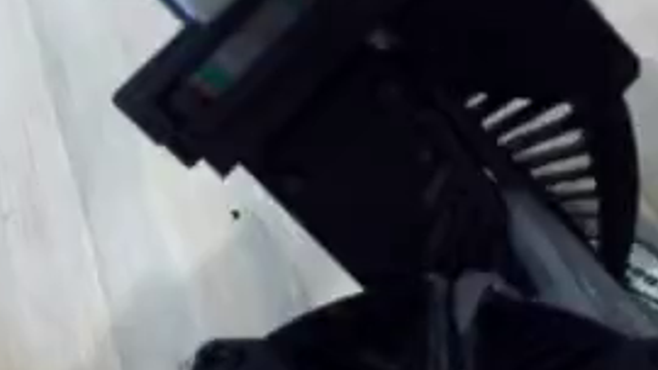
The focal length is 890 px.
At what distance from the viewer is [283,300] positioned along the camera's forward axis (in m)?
0.357

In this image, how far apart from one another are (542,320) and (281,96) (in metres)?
0.070

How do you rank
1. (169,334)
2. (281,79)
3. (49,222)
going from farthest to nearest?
(49,222) > (169,334) > (281,79)

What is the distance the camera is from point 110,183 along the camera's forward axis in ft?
1.411

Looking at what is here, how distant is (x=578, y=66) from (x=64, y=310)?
11.35 inches

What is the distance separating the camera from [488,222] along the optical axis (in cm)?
21.0

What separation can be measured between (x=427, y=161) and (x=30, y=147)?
0.317 meters

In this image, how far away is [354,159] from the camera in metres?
0.197

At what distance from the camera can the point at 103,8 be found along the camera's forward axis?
476 millimetres

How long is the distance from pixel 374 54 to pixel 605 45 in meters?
0.057

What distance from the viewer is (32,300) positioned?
429mm

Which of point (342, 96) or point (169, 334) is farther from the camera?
point (169, 334)

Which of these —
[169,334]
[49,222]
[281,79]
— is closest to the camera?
[281,79]

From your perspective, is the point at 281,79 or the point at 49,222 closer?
the point at 281,79

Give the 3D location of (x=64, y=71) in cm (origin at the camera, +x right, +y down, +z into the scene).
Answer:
(-13.2, -5.7, 47.5)

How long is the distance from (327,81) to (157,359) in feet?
0.731

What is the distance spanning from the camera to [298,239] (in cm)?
36.3

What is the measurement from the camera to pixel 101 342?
39.9cm

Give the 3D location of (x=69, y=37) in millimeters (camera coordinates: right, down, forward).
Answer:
(-132, -76, 483)

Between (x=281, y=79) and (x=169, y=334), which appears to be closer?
(x=281, y=79)

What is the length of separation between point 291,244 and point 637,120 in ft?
0.474

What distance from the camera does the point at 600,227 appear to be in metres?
0.223

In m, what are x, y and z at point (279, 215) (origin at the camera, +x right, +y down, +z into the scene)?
(-0.020, 0.013, 0.372)
